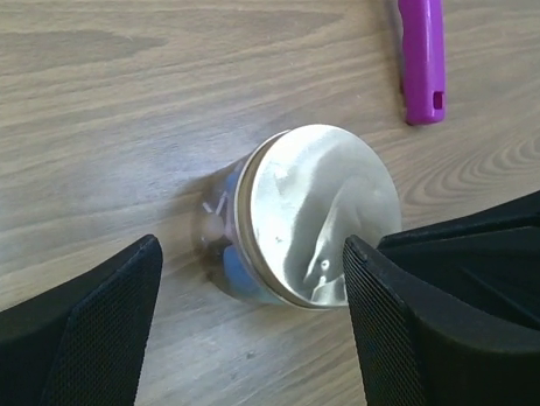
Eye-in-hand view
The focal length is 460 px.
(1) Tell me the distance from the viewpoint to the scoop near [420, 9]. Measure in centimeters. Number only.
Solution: 30.6
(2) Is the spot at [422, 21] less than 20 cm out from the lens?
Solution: no
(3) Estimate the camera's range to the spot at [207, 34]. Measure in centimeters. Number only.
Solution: 26.2
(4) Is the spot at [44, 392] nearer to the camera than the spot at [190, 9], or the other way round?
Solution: spot at [44, 392]
